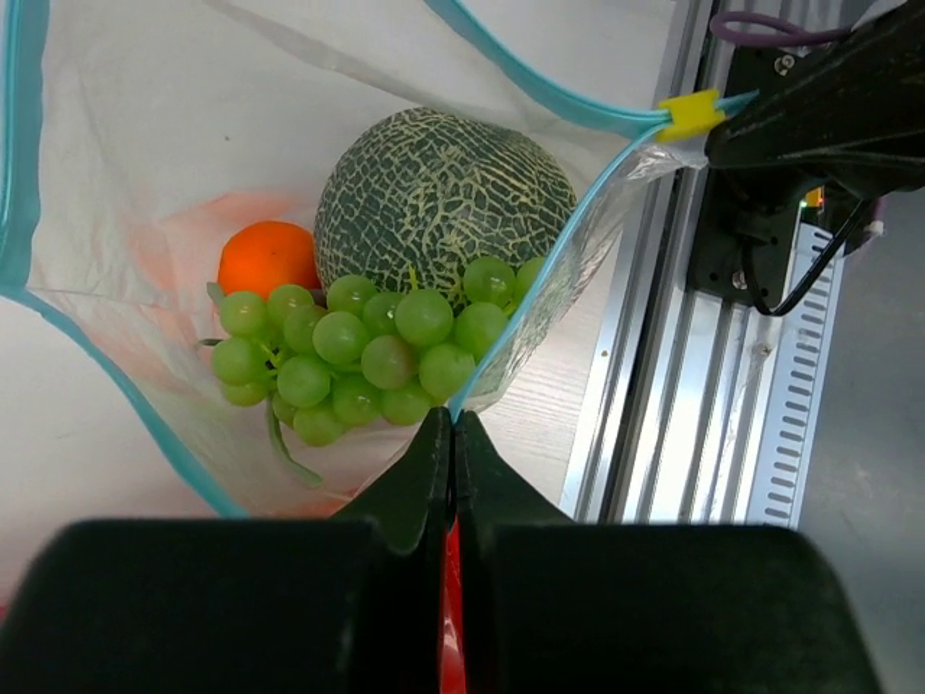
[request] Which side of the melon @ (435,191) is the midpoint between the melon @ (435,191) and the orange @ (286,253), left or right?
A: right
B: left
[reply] B: left
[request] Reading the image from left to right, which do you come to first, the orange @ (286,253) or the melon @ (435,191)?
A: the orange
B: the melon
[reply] A: the orange
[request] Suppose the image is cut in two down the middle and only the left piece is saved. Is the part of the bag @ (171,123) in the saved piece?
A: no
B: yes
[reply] B: yes
